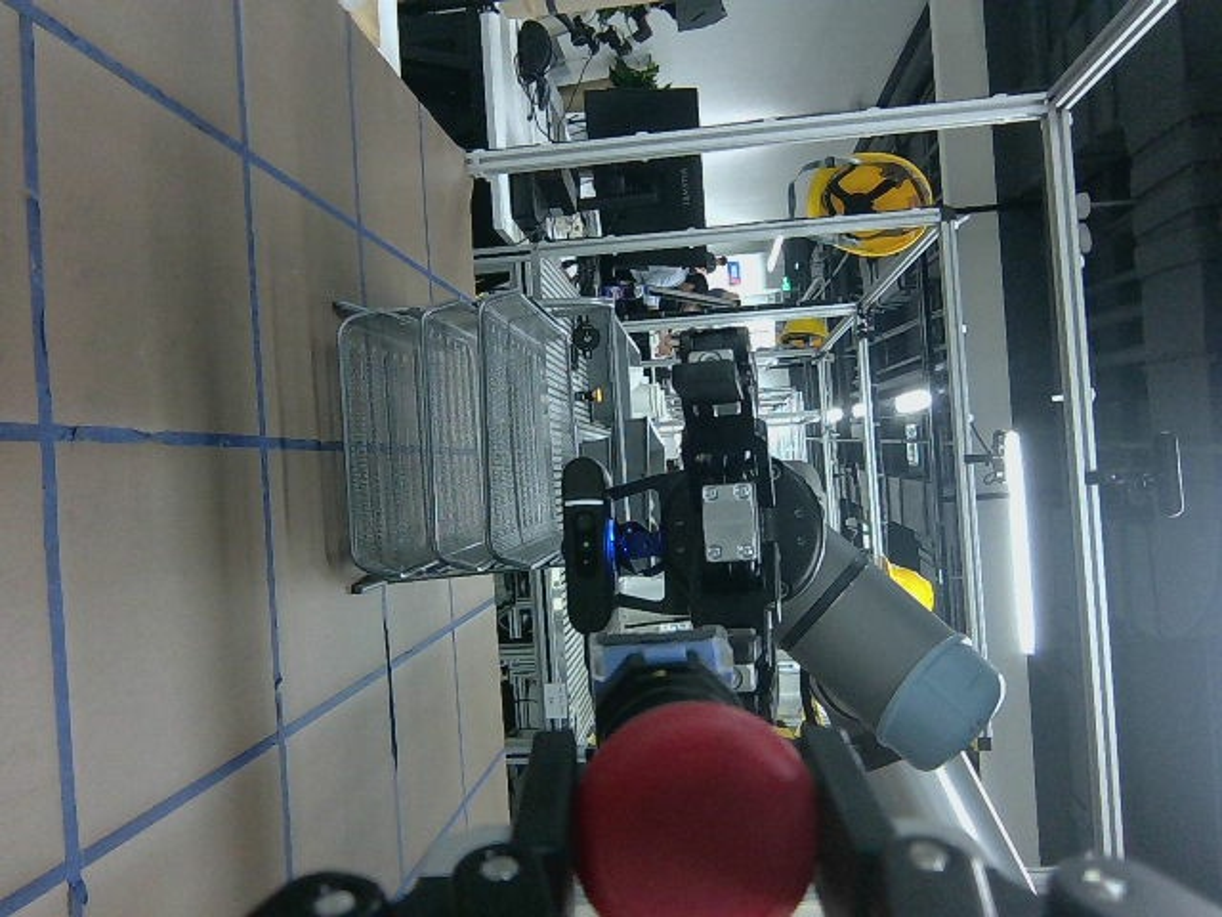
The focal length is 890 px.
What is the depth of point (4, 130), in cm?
47.2
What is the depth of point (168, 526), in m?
0.595
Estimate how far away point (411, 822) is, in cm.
100.4
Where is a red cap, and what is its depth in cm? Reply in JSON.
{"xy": [692, 814], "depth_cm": 12.3}
